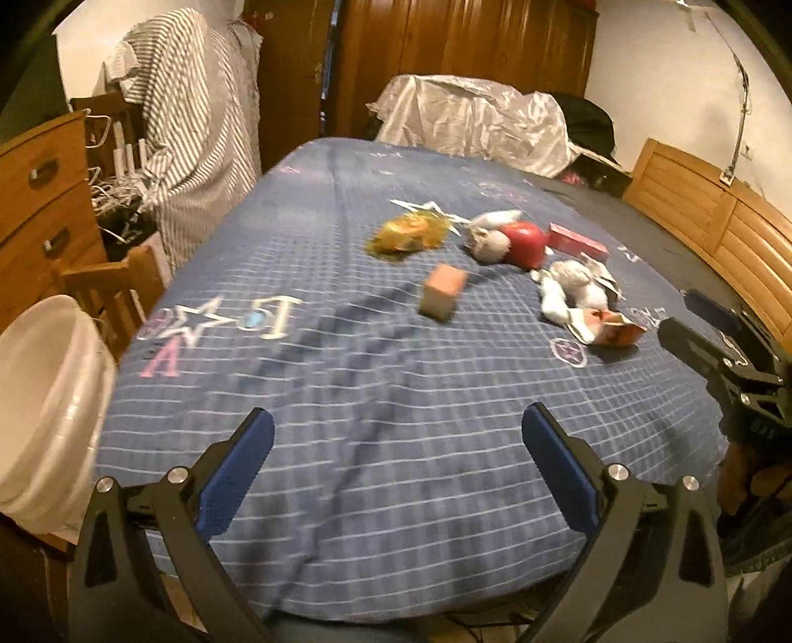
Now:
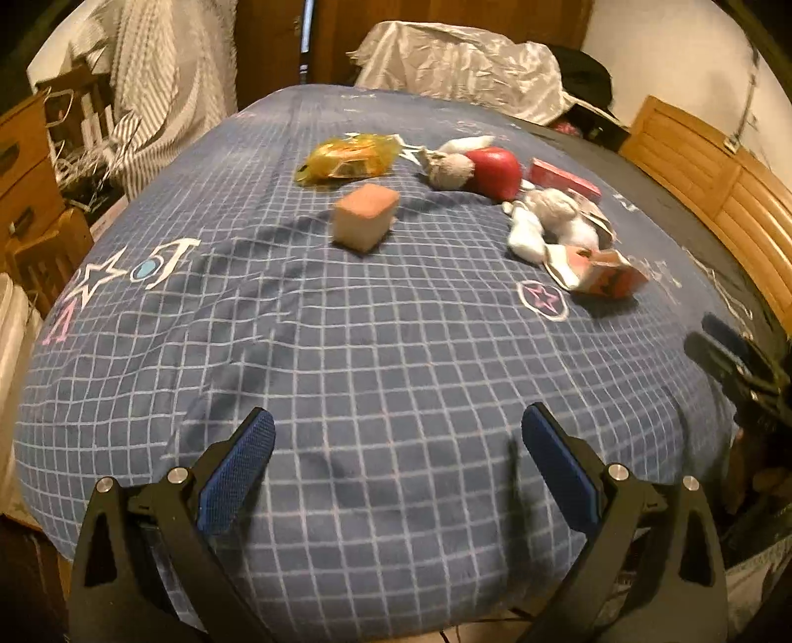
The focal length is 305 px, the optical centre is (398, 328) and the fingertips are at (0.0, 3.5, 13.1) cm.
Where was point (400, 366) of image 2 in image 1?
[485, 402]
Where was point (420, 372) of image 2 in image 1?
[497, 405]
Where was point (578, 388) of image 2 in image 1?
[596, 412]
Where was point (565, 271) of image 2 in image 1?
[583, 329]
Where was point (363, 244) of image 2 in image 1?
[441, 313]
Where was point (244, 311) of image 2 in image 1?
[367, 363]
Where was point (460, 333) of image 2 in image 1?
[518, 378]
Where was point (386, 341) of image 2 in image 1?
[473, 385]
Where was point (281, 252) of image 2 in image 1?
[380, 317]
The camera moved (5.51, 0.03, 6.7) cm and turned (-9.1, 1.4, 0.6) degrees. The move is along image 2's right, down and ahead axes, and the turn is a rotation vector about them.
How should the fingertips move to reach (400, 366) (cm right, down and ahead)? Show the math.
In image 1: (485, 402)
Lens distortion: too large to triangulate
Depth by eye ≈ 14.2 cm
Right of the camera = (x − centre x) × depth ÷ focal length = (400 − 398) × 14.2 ÷ 305 = 0.1 cm
Down from the camera = (y − centre y) × depth ÷ focal length = (366 − 328) × 14.2 ÷ 305 = 1.8 cm
Offset = (right, down, depth) − fingertips = (0.1, 1.8, 14.2) − (0.0, 3.5, 13.1) = (0.1, -1.7, 1.1) cm
Would closing now pinch that exact spot? no
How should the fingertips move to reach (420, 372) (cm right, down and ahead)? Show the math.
In image 1: (497, 405)
Lens distortion: too large to triangulate
Depth by eye ≈ 14.2 cm
Right of the camera = (x − centre x) × depth ÷ focal length = (420 − 398) × 14.2 ÷ 305 = 1.0 cm
Down from the camera = (y − centre y) × depth ÷ focal length = (372 − 328) × 14.2 ÷ 305 = 2.0 cm
Offset = (right, down, depth) − fingertips = (1.0, 2.0, 14.2) − (0.0, 3.5, 13.1) = (1.0, -1.5, 1.1) cm
Would closing now pinch that exact spot? maybe
